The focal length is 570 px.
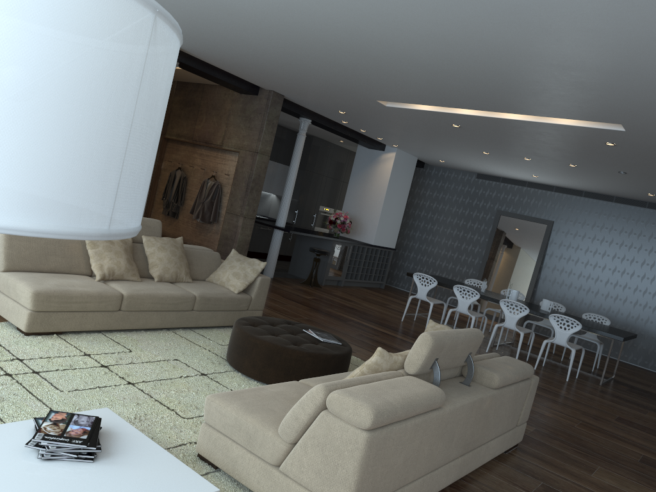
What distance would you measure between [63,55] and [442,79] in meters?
5.38

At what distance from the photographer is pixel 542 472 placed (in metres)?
4.10

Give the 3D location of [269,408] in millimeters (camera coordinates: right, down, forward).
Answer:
(-307, 850, 2975)

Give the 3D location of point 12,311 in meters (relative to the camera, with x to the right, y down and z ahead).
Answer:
(-2.41, 0.50, 4.33)

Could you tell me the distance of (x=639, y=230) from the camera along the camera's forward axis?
10619 mm

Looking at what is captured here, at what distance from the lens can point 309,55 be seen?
603 cm

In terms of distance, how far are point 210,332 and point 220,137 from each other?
14.9 ft

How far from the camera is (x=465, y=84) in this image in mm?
5684

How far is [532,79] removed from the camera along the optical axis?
4.97m

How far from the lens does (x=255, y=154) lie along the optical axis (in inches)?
343

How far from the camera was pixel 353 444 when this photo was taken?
246 centimetres

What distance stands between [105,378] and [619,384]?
730 cm

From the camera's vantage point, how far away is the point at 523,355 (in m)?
8.68

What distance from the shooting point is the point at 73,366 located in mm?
3883

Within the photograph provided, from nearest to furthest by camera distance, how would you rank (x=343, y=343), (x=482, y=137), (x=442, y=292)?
(x=343, y=343) < (x=482, y=137) < (x=442, y=292)

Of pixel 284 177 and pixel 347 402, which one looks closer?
pixel 347 402

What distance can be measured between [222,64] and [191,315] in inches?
149

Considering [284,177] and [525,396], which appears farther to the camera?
[284,177]

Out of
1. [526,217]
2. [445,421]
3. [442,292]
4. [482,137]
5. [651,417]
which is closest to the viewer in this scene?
[445,421]

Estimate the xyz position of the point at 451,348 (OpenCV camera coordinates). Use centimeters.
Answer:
(73, 60, 335)

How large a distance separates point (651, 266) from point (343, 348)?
8.12 meters

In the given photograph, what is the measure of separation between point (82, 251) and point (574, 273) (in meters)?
9.38

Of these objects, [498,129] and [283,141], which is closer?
[498,129]
